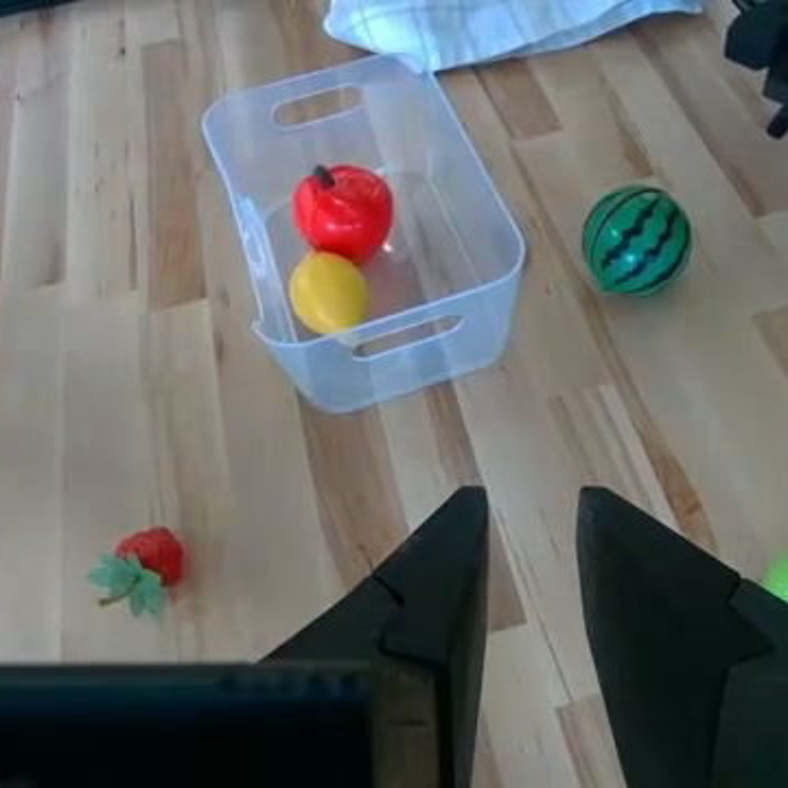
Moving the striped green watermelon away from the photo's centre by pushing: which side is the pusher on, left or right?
Left
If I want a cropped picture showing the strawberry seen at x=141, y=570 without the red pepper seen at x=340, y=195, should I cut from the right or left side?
Right
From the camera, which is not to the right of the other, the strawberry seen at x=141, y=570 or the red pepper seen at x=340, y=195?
The strawberry
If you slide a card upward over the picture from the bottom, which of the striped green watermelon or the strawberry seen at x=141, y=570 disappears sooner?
The strawberry
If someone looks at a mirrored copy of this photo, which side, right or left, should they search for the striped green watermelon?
Left
